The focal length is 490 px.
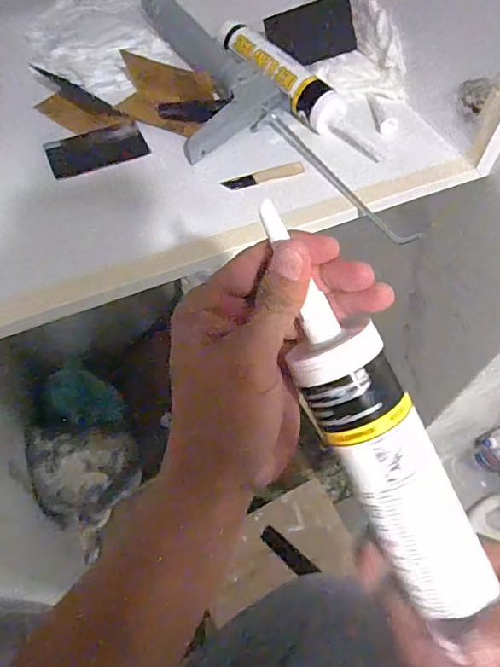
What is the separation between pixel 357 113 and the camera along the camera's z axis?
626 millimetres

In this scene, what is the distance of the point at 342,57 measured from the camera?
68.0cm

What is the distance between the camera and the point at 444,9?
1.880 ft

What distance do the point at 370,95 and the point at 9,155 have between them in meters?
0.469

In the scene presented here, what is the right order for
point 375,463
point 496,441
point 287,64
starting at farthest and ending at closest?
point 496,441, point 287,64, point 375,463

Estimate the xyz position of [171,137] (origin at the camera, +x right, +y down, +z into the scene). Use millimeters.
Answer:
(-98, -242, 606)

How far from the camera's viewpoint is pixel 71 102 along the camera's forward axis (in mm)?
635

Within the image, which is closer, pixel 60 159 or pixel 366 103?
pixel 60 159

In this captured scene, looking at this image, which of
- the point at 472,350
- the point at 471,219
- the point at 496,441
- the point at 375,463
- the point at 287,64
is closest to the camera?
the point at 375,463

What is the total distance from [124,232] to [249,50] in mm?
312

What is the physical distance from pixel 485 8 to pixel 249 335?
527 millimetres

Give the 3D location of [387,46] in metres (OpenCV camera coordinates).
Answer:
(0.184, -0.382, 0.652)

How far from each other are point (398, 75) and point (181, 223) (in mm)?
371

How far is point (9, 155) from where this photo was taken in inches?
22.54

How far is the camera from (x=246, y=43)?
64.6 cm

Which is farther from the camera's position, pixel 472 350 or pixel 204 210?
pixel 472 350

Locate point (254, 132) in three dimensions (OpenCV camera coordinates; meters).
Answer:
(0.006, -0.247, 0.601)

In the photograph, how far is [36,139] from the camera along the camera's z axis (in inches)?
23.37

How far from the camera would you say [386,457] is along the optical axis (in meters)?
0.240

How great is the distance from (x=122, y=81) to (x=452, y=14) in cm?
41.9

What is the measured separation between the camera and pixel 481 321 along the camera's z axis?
73.2cm

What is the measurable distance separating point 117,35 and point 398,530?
0.745 metres
